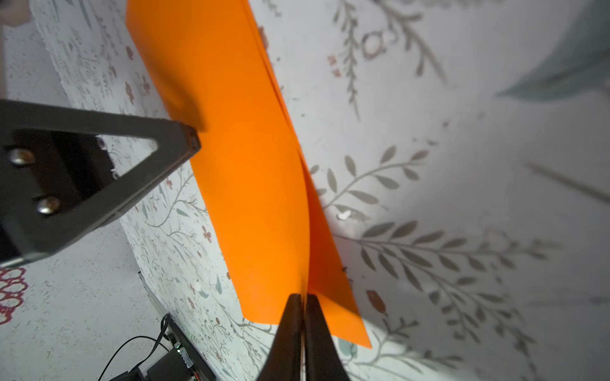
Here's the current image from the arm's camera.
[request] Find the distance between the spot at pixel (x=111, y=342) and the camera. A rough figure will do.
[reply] approx. 22in
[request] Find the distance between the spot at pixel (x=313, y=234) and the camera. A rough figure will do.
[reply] approx. 4in
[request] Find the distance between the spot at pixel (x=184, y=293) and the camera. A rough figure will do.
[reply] approx. 12in
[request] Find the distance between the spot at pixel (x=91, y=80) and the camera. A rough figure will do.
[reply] approx. 10in
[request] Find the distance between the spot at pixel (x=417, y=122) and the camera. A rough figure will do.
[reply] approx. 2in
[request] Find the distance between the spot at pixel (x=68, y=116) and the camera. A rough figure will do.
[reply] approx. 4in
